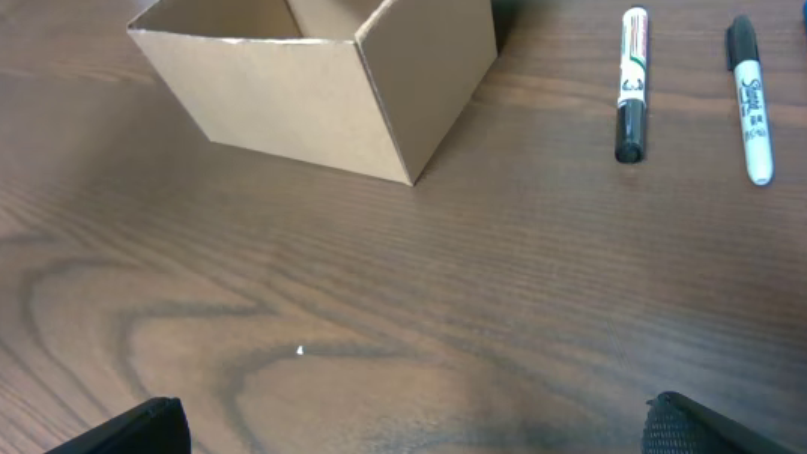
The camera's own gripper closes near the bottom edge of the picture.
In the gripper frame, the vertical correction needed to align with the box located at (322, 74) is 5 cm up.
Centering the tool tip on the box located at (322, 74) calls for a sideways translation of 5 cm left.
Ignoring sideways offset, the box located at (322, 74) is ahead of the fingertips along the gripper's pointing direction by 19 cm.
